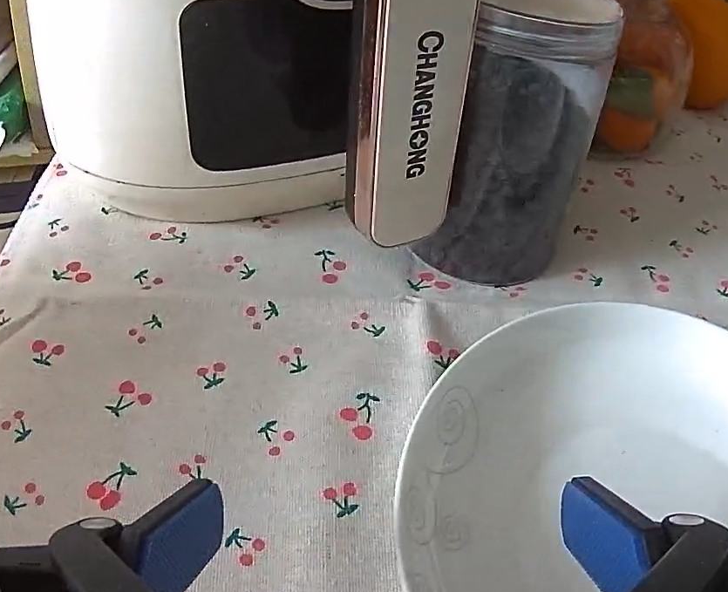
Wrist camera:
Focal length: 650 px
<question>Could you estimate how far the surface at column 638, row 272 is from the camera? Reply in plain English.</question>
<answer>Looks like 28.0 cm.</answer>
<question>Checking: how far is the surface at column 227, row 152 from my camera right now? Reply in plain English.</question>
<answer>The camera is 25.1 cm from the surface at column 227, row 152.</answer>
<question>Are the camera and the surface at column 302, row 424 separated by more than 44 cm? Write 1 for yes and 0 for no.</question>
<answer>0</answer>
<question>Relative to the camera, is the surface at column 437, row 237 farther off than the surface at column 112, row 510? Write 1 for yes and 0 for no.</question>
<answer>1</answer>
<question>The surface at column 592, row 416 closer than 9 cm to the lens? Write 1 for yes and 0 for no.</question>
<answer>0</answer>
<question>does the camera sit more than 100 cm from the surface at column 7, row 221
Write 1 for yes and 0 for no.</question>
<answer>0</answer>
